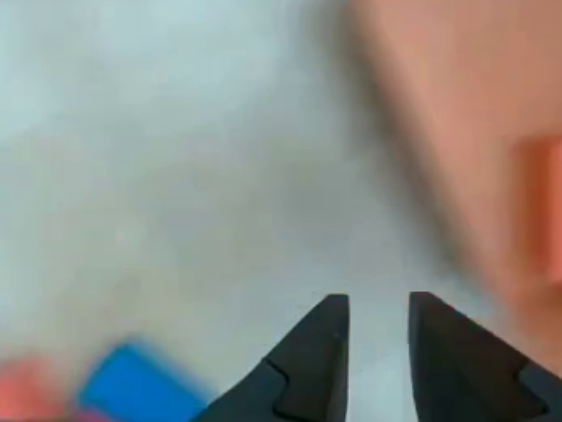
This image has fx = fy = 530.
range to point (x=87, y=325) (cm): 24.1
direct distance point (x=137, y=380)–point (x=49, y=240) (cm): 7.1
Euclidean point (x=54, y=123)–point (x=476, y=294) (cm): 20.3
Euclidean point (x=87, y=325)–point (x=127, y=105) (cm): 9.8
